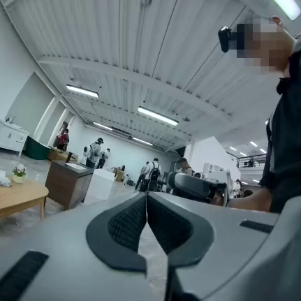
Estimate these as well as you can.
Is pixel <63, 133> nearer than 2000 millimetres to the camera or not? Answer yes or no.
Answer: No.
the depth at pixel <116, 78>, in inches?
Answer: 86.7 inches.
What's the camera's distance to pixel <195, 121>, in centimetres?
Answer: 310.1 centimetres.
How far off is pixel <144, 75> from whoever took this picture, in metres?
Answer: 1.917 metres.
